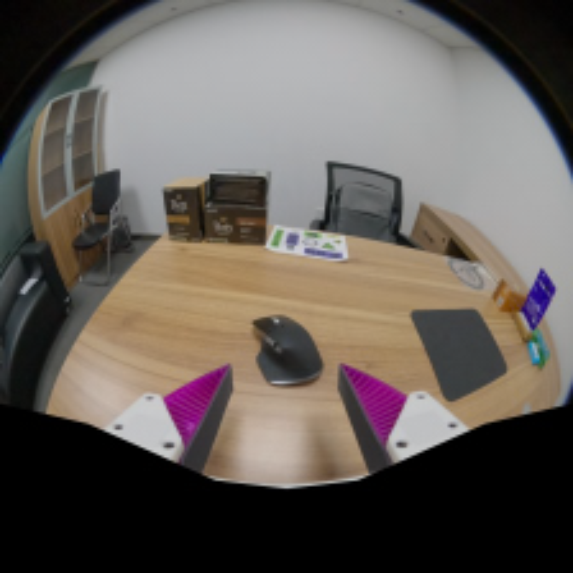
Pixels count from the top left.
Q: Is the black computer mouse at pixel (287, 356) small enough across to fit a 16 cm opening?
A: Yep
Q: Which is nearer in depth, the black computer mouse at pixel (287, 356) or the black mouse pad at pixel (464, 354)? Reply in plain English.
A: The nearer one is the black computer mouse.
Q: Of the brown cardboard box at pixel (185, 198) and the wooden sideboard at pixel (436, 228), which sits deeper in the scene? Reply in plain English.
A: Looks like the wooden sideboard.
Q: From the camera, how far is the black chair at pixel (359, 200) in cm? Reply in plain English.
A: About 91.6 cm.
